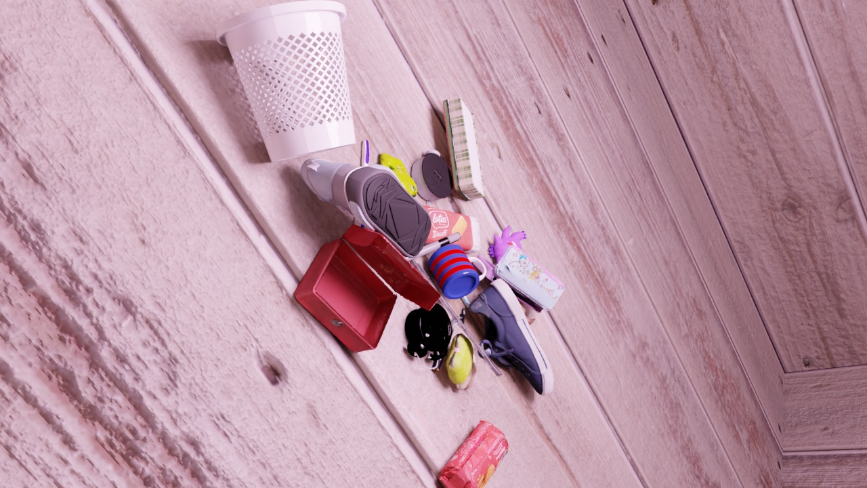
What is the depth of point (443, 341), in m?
1.180
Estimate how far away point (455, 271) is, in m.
1.157
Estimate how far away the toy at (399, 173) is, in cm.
118.3
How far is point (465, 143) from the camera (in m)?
1.309
